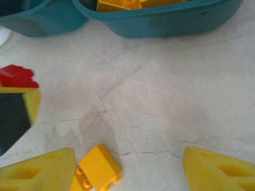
The point at (x=87, y=69) sits 21cm from the camera.
The yellow lego at (x=99, y=165) sits 17cm from the camera.
The point at (x=201, y=139) sits 15cm from the camera.
The point at (x=151, y=143) sits 17cm from the camera.
The point at (x=169, y=57) sits 17cm from the camera.
The point at (x=20, y=139) sits 24cm from the camera.
The depth of the point at (x=222, y=92) is 15cm.
The actual distance between the point at (x=169, y=57) and the point at (x=20, y=6) is close to 26cm.
